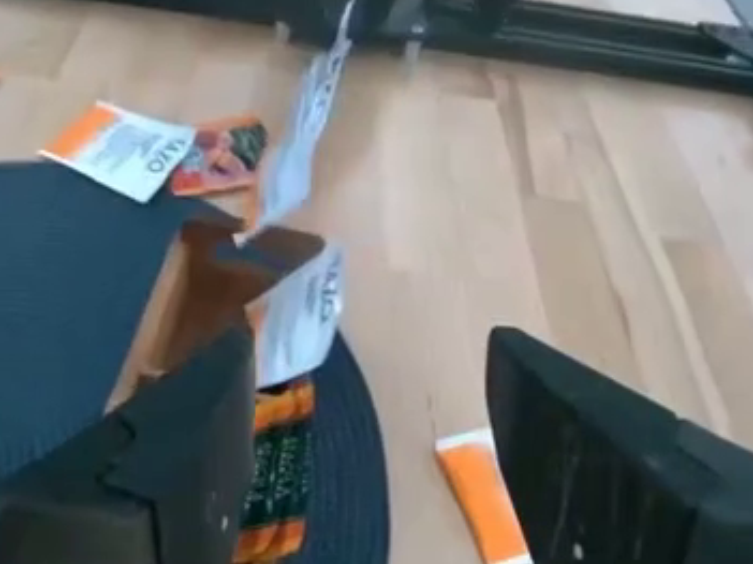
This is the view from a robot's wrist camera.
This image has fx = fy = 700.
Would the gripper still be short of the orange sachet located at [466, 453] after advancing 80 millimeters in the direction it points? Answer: Yep
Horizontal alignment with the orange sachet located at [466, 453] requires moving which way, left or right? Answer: The side of the gripper that the orange sachet located at [466, 453] is on is the right.
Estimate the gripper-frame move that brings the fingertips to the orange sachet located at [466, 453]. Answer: Using the gripper's own axes, the move from the fingertips to the orange sachet located at [466, 453] is 67 millimeters right, 158 millimeters down and 192 millimeters forward.
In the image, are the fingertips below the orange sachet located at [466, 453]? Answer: Nope.
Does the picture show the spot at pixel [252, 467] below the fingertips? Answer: Yep.
